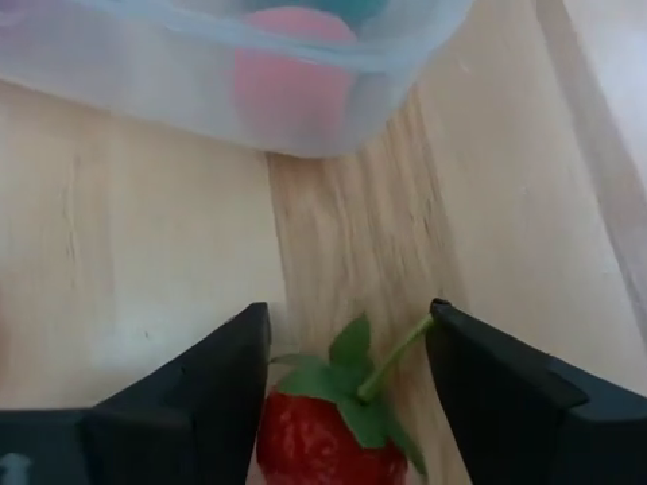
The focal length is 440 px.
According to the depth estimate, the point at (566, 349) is 114 mm from the camera.
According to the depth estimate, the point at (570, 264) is 120 mm from the camera.
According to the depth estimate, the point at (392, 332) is 112 mm from the camera.
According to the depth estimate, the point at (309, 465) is 90 mm from the camera.
